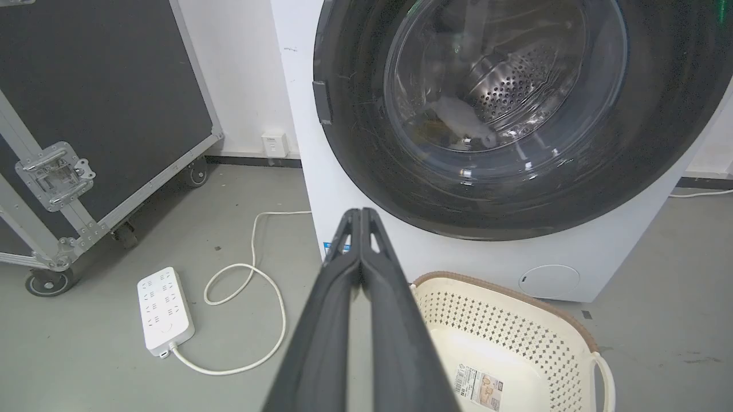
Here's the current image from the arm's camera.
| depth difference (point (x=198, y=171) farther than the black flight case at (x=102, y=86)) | 44.4 centimeters |
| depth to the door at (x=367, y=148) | 44.7 centimeters |
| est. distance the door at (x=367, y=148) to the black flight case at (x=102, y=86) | 74.7 centimeters |
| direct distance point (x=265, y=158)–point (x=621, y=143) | 116.9 centimeters |
